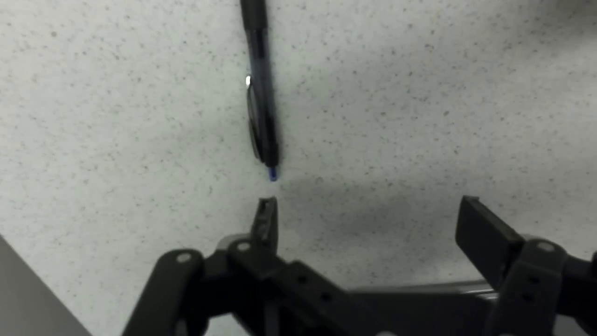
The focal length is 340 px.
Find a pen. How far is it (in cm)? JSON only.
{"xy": [262, 88], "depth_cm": 17.8}
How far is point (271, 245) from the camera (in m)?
0.133
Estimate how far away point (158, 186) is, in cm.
20.5
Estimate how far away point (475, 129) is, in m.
0.192
